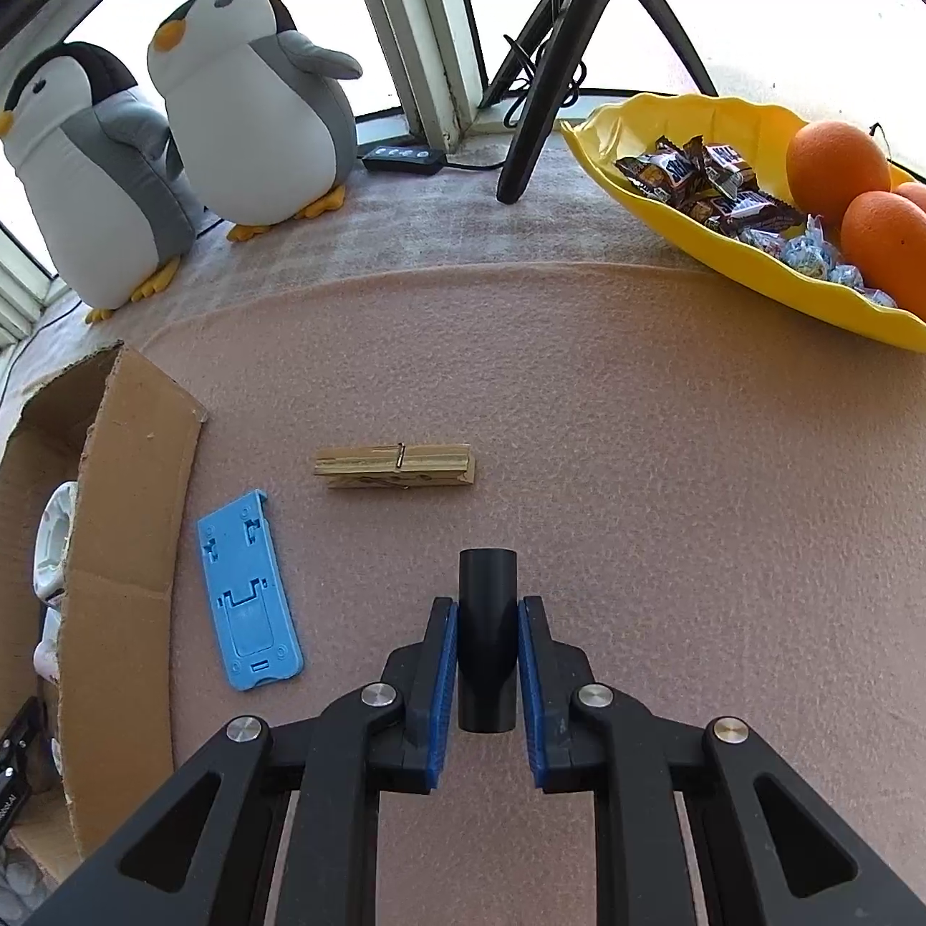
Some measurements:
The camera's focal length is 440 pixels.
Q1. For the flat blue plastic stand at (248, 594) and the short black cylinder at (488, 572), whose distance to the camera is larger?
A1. flat blue plastic stand

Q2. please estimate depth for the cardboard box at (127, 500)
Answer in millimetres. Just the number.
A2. 138

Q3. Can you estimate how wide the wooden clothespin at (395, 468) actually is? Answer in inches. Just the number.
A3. 0.6

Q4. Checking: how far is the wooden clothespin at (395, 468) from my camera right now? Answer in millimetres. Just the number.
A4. 154

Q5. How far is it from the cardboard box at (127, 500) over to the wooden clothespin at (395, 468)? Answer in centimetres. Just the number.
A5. 11.7

